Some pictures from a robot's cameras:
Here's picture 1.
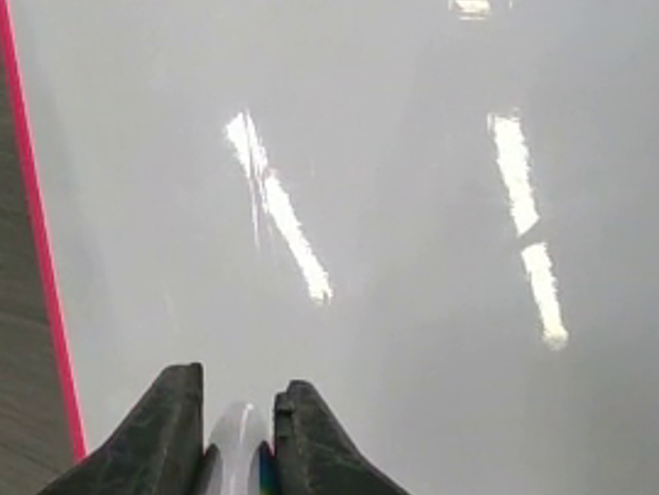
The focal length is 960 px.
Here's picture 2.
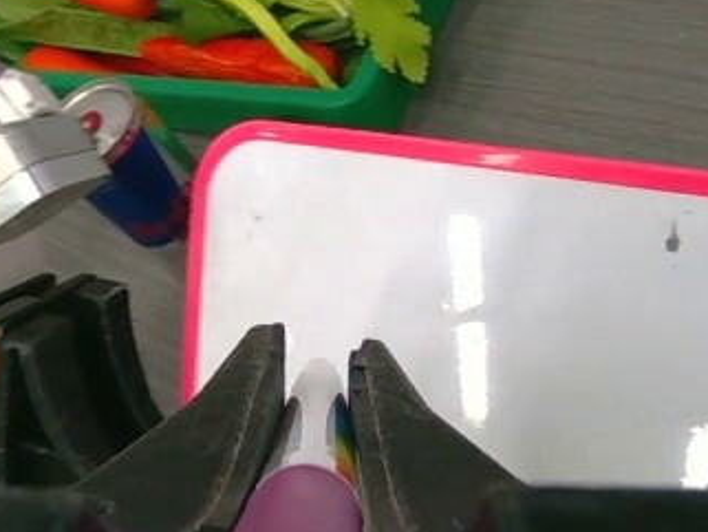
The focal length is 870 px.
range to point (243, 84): 46.8cm
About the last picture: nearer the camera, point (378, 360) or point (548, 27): Point (378, 360)
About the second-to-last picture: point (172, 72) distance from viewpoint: 26.9cm
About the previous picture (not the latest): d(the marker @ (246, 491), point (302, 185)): 15.8cm
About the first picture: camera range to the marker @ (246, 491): 10.5cm
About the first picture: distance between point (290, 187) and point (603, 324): 8.9cm
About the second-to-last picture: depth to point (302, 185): 25.8cm
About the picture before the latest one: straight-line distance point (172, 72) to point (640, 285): 13.7cm
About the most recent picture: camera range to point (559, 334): 21.0cm
